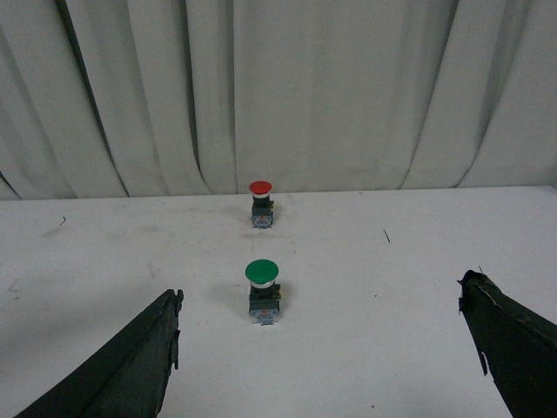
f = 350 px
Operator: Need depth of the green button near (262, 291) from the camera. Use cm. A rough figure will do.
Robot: 39 cm
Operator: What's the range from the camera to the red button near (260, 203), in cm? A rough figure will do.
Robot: 58 cm
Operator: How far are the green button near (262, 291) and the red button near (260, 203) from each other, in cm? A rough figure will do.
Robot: 22 cm
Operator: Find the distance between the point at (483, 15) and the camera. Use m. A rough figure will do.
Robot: 0.51 m
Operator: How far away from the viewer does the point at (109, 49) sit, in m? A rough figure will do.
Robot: 0.54 m
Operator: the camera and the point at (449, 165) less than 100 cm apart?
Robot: Yes
